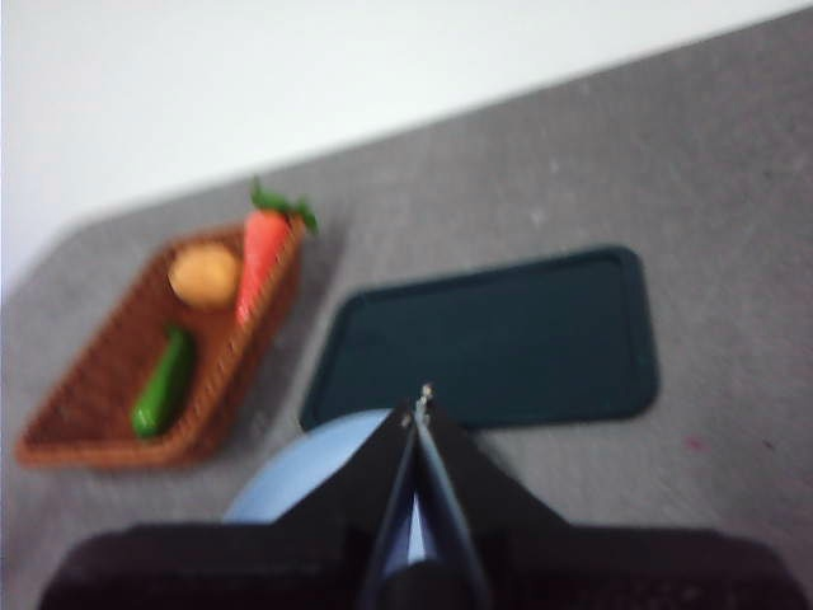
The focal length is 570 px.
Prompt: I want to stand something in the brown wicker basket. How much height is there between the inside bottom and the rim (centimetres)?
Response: 6

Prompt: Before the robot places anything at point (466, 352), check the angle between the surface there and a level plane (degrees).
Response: 0

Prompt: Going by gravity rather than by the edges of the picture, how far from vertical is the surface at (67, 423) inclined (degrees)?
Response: 10

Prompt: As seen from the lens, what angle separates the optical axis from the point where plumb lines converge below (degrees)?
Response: 50

